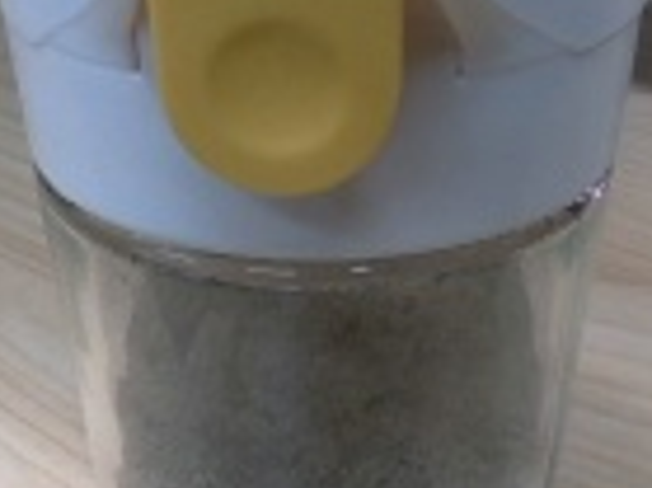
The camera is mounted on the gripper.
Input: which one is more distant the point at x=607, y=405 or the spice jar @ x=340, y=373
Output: the point at x=607, y=405
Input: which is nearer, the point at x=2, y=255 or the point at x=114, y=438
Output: the point at x=114, y=438
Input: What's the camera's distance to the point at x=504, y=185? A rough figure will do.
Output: approximately 0.09 meters
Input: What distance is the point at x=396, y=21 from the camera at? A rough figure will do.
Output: approximately 0.07 meters
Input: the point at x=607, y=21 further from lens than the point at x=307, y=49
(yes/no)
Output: yes
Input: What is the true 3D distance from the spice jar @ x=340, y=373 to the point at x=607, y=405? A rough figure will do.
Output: approximately 0.12 meters
